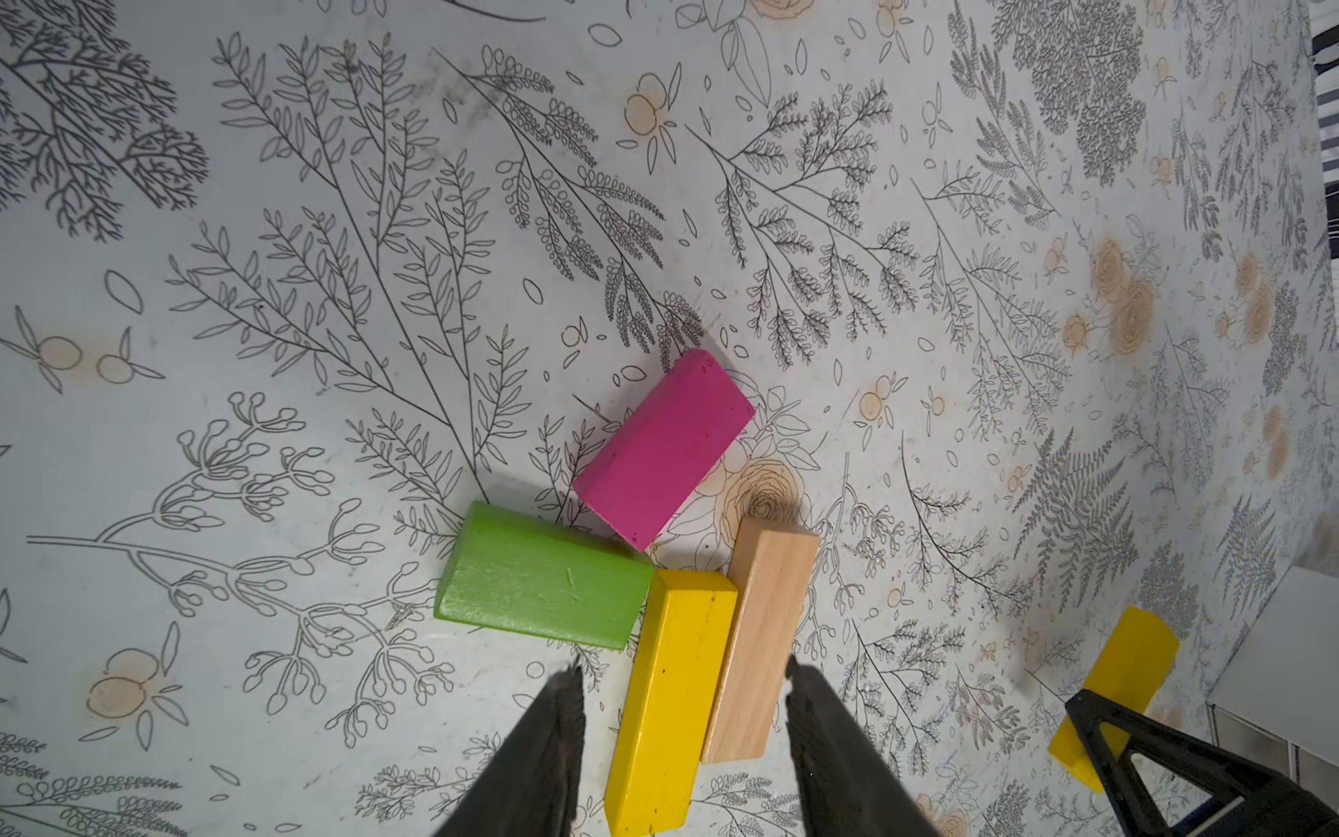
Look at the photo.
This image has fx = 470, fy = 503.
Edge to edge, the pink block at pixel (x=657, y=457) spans 1.2 inches.
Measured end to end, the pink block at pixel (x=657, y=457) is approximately 2.4 inches.
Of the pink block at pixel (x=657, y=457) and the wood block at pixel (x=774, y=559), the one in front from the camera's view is the pink block.
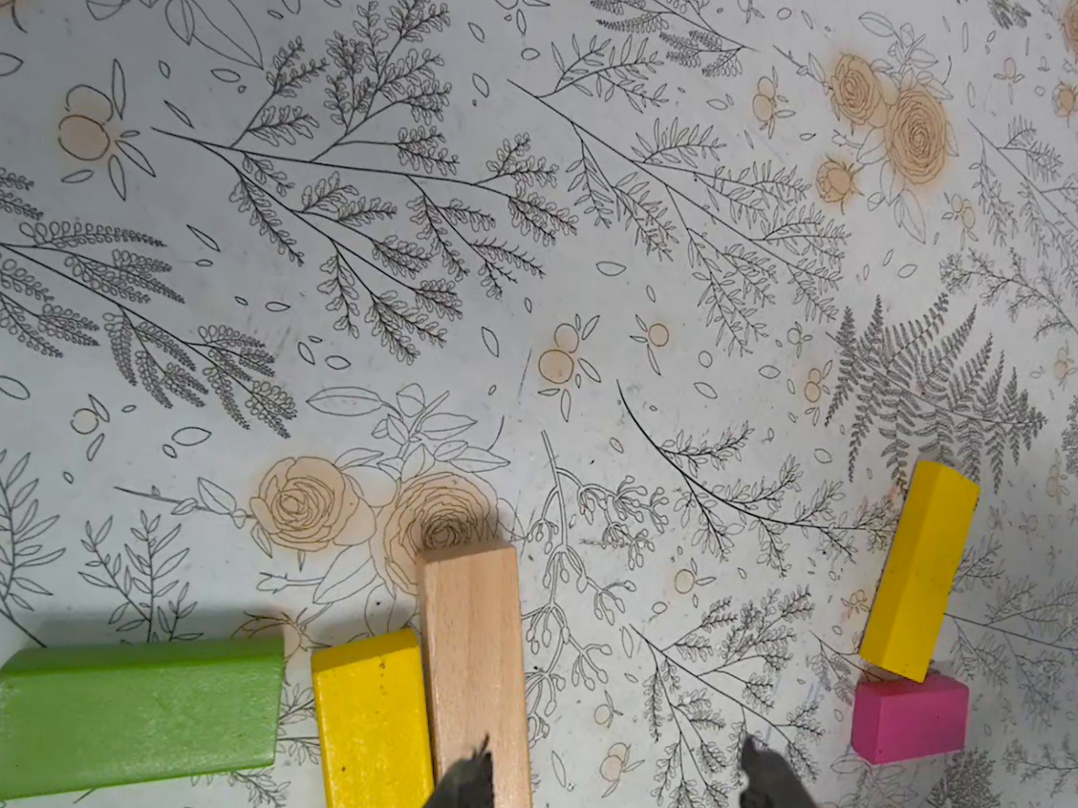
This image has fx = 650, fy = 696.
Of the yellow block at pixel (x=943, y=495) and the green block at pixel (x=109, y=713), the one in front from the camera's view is the green block.
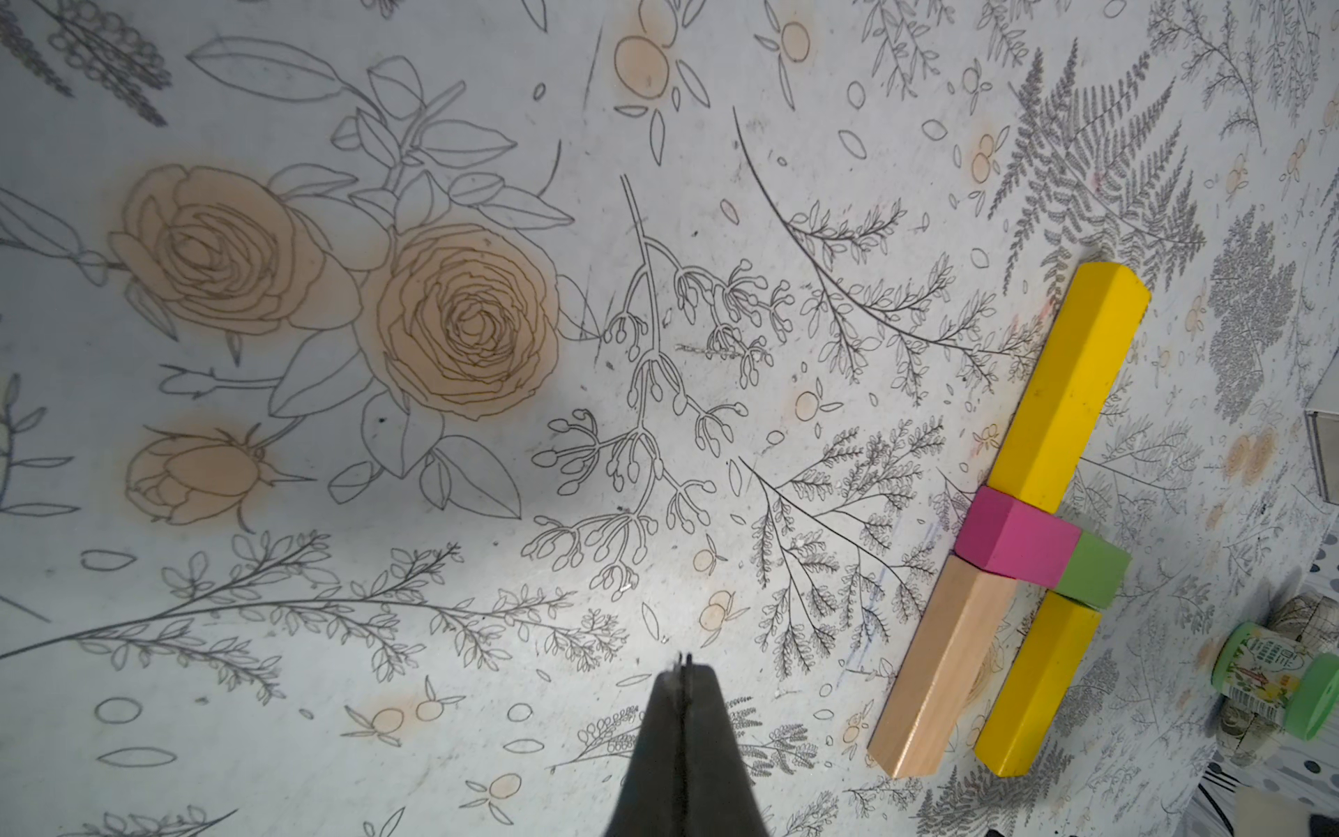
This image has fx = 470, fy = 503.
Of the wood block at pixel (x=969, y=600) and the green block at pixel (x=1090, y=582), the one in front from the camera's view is the wood block.
